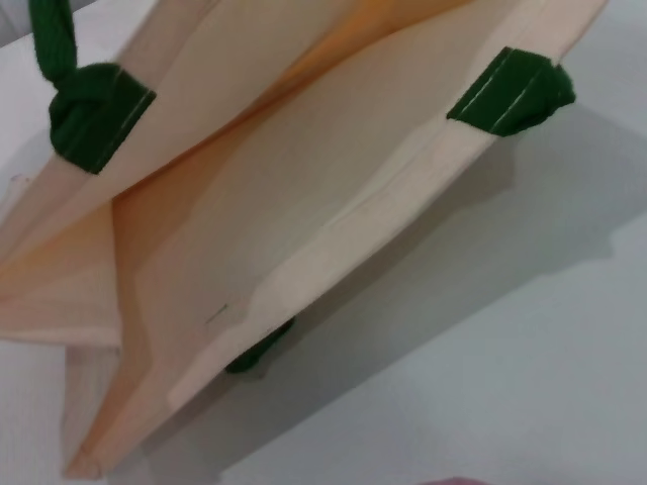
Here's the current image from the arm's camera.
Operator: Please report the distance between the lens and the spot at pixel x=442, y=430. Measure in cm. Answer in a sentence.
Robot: The depth is 24.1 cm.
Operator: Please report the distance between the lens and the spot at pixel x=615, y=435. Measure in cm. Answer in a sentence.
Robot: The depth is 22.1 cm.
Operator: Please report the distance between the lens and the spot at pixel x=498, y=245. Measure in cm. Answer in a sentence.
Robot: The depth is 28.8 cm.
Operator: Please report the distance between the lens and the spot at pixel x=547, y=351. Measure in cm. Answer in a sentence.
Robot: The depth is 24.9 cm.
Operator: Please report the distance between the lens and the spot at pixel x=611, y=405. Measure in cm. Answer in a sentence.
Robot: The depth is 22.9 cm.
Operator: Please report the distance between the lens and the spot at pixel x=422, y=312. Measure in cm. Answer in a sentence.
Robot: The depth is 27.7 cm.
